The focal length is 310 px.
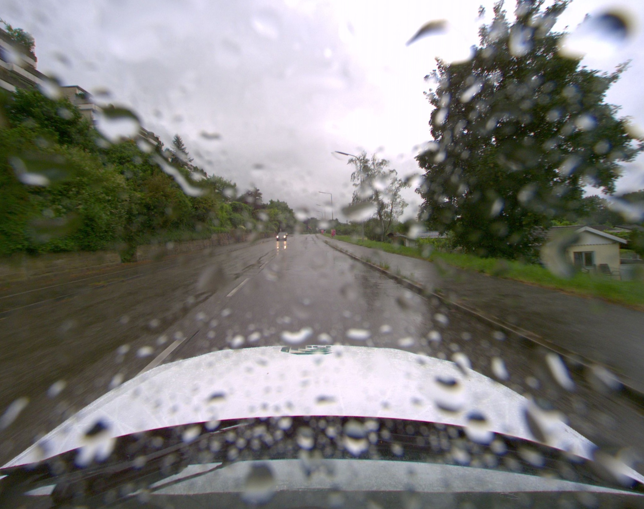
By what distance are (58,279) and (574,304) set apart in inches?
561

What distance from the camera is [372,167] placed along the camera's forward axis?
1871 inches

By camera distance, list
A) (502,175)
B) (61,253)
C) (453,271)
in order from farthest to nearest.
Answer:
1. (502,175)
2. (61,253)
3. (453,271)

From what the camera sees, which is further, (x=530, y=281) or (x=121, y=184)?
(x=121, y=184)

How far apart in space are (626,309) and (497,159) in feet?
31.5

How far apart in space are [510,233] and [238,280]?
13.0 meters

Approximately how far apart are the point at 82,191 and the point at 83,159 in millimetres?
2576

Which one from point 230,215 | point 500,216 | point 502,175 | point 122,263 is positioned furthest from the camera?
point 230,215

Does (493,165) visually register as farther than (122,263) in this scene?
No

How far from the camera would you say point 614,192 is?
1288 centimetres

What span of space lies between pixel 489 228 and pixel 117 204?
19.6m

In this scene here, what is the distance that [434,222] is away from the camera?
19.7 m

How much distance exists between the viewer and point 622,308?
17.4 ft

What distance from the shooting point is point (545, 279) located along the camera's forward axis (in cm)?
718

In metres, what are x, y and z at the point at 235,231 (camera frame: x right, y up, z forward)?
(-12.01, 3.07, 41.25)

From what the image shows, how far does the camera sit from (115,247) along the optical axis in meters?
14.3

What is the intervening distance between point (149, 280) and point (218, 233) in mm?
23629

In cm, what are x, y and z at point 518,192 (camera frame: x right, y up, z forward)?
(1024, 326, 1668)

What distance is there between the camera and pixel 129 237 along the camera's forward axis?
16.0 metres

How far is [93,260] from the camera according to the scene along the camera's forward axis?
12860 millimetres

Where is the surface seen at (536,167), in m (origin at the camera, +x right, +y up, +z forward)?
(9.52, 3.87, 14.13)

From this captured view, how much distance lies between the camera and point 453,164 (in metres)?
16.8

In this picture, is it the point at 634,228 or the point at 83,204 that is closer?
the point at 83,204
